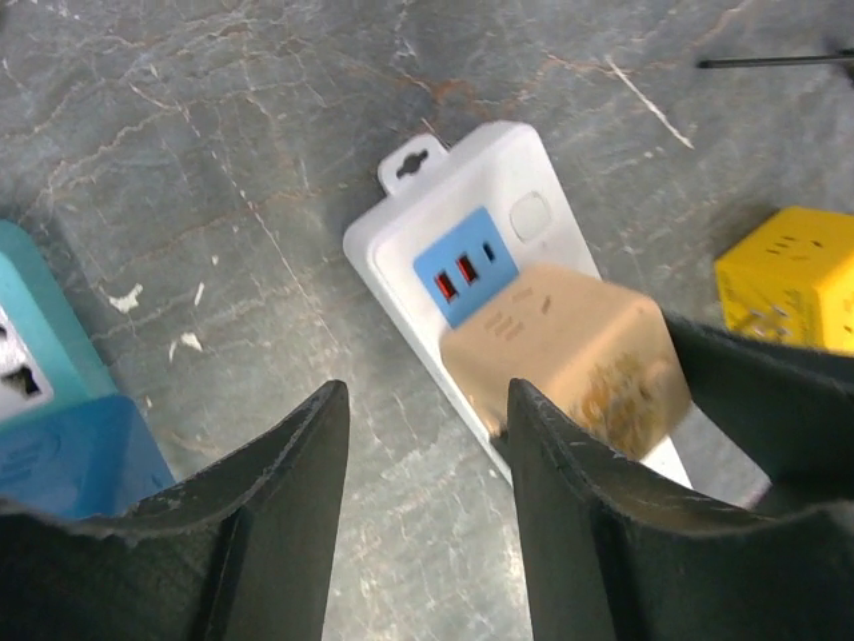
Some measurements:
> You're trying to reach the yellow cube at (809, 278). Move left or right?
Right.
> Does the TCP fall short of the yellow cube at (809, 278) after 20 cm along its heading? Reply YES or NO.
NO.
